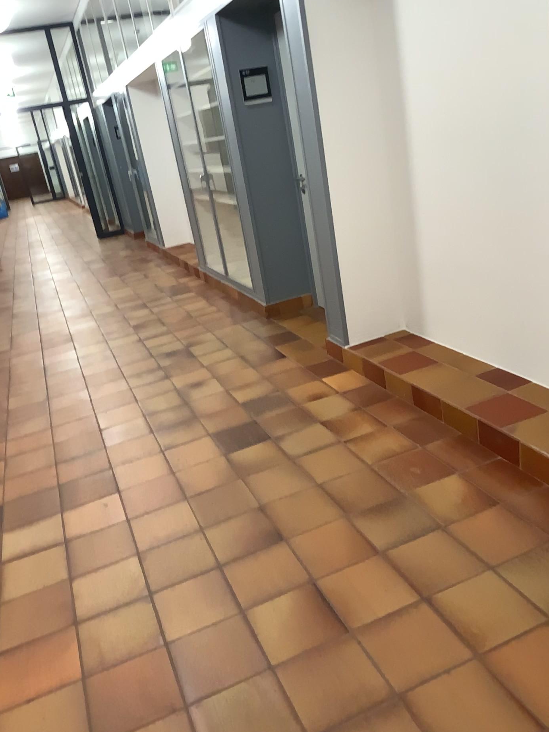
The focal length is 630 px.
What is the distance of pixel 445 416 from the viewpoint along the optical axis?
2.90 m

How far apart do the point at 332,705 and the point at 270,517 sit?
890 mm

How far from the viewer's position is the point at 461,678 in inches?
64.5

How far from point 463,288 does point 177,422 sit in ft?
5.41

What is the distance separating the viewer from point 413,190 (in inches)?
132

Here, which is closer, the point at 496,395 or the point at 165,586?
the point at 165,586

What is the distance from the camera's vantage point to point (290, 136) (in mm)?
4579

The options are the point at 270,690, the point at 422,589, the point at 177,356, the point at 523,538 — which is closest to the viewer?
the point at 270,690

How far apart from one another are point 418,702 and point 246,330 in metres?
3.38

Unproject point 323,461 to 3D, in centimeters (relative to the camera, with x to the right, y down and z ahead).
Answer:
(22, 42, 278)

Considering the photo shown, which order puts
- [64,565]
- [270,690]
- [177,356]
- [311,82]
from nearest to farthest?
[270,690], [64,565], [311,82], [177,356]

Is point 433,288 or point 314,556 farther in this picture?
point 433,288

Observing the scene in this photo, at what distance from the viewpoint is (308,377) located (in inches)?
144

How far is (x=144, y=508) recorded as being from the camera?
2.66 meters

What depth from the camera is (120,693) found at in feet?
5.86

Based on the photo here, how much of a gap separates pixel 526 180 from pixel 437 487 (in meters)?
1.29

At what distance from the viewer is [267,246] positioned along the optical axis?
4.87m

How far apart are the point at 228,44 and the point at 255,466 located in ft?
10.3

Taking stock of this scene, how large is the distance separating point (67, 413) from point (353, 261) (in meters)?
1.94

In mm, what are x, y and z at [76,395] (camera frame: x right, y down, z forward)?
(-1282, 191, 4109)

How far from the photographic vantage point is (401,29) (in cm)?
306

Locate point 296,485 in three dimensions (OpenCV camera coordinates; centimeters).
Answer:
(9, 49, 264)

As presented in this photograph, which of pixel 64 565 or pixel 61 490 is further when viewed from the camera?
pixel 61 490
